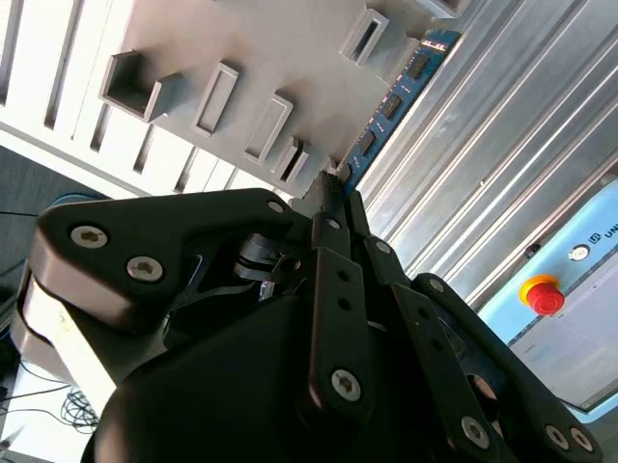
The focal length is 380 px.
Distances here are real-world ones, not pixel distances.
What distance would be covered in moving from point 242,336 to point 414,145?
11.42 inches

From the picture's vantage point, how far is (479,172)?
340 millimetres

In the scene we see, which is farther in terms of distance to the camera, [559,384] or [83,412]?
[83,412]

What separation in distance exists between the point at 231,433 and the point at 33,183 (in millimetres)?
1442

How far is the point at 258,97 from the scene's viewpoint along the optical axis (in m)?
0.305

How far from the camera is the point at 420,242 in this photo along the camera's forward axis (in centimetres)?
37.7

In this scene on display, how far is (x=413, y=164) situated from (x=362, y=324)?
10.91 inches

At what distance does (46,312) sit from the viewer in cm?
7.6

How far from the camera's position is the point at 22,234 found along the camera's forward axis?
1303 millimetres

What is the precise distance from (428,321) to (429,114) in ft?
0.855

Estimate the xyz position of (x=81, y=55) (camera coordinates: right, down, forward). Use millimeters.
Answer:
(-178, -136, 297)

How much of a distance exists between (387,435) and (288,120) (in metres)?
0.277

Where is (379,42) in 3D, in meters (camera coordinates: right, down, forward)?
(0.054, -0.139, 0.284)

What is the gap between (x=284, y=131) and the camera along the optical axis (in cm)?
31.8

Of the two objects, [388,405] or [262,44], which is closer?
[388,405]

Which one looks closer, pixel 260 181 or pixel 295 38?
pixel 295 38

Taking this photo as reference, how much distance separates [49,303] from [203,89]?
0.263m

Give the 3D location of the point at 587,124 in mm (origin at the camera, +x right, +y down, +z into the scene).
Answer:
(238, -88, 321)

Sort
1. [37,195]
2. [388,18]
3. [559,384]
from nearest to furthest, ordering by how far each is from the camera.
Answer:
[388,18], [559,384], [37,195]

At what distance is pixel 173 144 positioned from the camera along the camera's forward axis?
0.332 meters

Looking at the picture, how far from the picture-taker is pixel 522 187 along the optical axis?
34.7 cm

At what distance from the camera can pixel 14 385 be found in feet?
5.062

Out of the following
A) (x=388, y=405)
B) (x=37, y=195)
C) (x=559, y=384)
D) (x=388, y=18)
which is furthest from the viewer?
(x=37, y=195)
